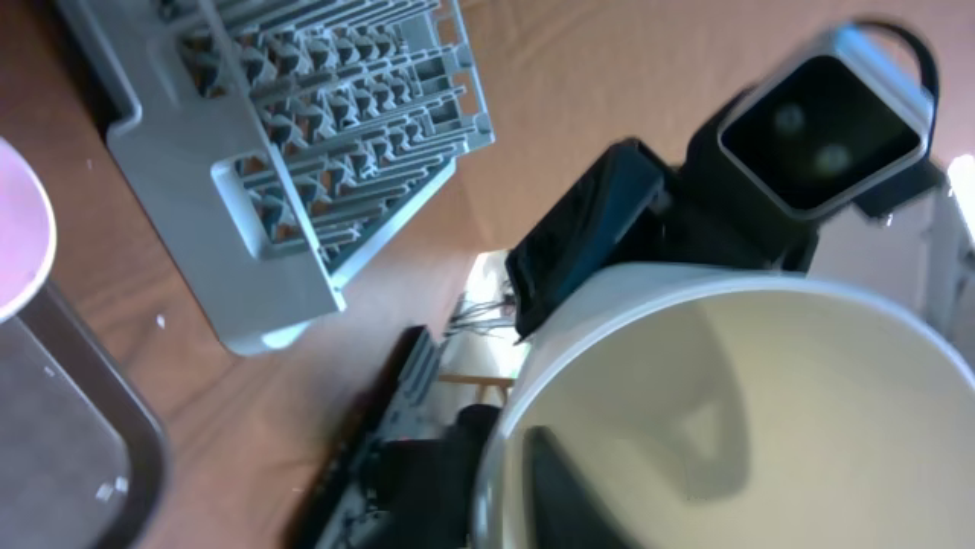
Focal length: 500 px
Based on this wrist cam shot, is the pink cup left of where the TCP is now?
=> yes
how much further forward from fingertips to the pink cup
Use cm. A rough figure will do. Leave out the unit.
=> 9
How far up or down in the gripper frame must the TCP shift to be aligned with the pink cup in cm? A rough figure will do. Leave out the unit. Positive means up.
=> 1
